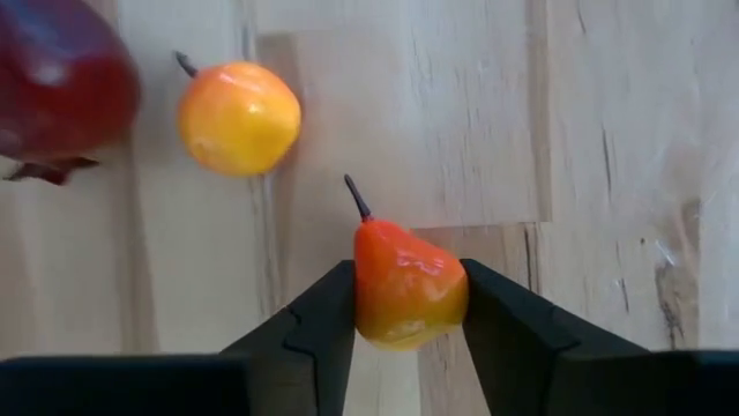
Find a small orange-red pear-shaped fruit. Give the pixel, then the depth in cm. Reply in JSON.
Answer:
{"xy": [407, 283], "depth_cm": 8.9}

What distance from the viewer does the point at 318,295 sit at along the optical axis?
0.08m

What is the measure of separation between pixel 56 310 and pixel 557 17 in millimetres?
188

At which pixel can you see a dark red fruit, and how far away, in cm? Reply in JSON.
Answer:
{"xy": [58, 75], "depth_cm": 8.5}

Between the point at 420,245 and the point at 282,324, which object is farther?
the point at 420,245

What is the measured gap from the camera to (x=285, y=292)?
12.2 cm

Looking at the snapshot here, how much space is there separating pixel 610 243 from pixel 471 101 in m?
0.06

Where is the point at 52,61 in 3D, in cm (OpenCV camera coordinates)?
(-7.4, -3.3, 8.4)

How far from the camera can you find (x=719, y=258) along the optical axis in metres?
0.11

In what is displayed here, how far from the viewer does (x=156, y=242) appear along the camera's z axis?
0.403ft

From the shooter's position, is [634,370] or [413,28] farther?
[413,28]

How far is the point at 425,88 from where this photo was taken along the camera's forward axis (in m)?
0.11

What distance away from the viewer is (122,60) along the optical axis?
10.0cm

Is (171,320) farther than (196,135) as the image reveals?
Yes

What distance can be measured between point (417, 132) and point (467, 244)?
3.8 centimetres

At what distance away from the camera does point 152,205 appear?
0.400ft

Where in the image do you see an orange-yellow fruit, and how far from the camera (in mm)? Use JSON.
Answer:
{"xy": [238, 116], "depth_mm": 92}

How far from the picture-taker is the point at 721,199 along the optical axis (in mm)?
111

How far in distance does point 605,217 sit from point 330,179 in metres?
0.09

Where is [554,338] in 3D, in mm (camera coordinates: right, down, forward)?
(29, 21, 61)
